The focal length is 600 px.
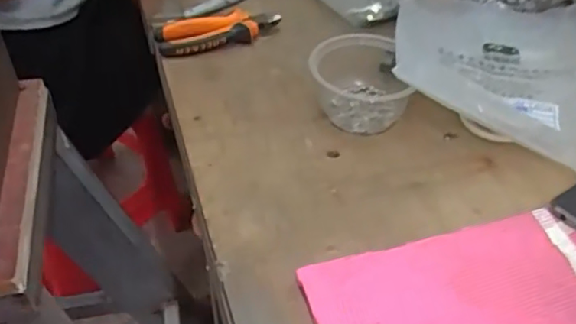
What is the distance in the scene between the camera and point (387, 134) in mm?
613

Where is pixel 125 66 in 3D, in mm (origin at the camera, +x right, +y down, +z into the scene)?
(-259, -154, 979)

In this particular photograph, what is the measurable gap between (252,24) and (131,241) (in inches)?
15.79

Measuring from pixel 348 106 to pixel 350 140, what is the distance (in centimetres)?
4.5

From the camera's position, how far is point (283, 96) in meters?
0.655

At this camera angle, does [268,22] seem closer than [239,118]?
No

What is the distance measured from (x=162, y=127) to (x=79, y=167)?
0.633 m

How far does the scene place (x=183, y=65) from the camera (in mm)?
700

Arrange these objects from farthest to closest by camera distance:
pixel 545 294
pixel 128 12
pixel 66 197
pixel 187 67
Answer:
pixel 128 12, pixel 66 197, pixel 187 67, pixel 545 294

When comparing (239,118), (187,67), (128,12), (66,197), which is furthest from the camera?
(128,12)

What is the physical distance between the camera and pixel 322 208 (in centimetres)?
54.3

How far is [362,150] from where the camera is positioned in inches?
23.48

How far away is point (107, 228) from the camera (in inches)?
34.99

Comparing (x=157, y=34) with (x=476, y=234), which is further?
(x=157, y=34)

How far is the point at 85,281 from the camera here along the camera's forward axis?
1.037 meters

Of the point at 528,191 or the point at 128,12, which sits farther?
the point at 128,12

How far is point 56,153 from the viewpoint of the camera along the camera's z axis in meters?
0.751

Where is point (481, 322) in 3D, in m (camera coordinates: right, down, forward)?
(0.148, 0.123, 0.445)

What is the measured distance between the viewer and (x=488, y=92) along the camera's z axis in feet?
1.935

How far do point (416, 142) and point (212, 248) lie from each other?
235 millimetres

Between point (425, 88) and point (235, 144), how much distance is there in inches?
7.58

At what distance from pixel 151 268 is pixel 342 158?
51.7 cm

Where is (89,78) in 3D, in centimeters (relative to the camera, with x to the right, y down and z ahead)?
(-31.4, -13.3, 97.4)
